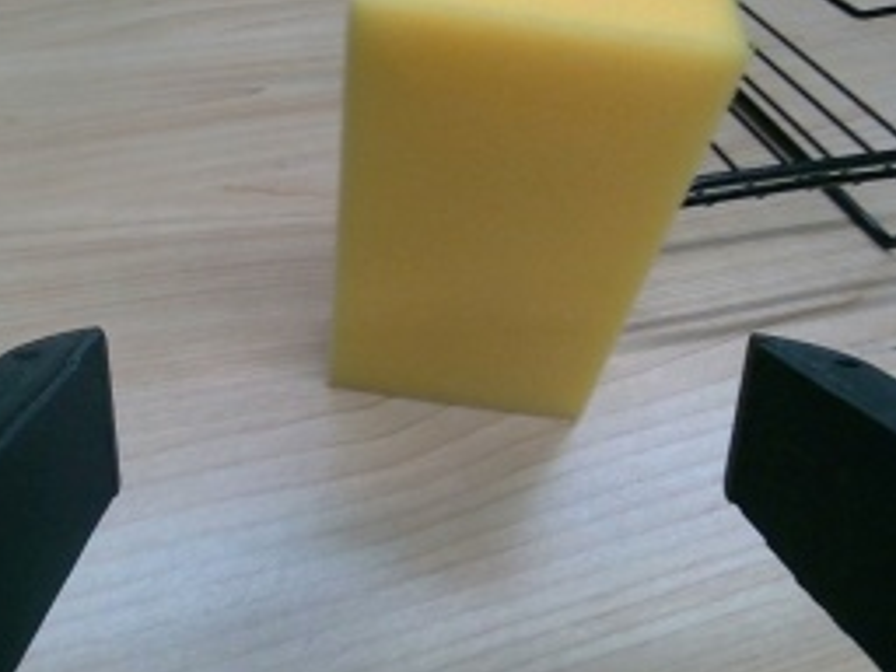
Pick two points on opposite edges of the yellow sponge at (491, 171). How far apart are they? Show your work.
Real size ≈ 6.7 cm
Edge pixels: (345, 152), (682, 197)
Size in pixels = √((682 − 345)² + (197 − 152)²) = 340 px
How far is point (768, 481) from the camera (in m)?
0.09
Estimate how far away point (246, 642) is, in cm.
16.6
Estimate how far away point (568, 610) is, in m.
0.17
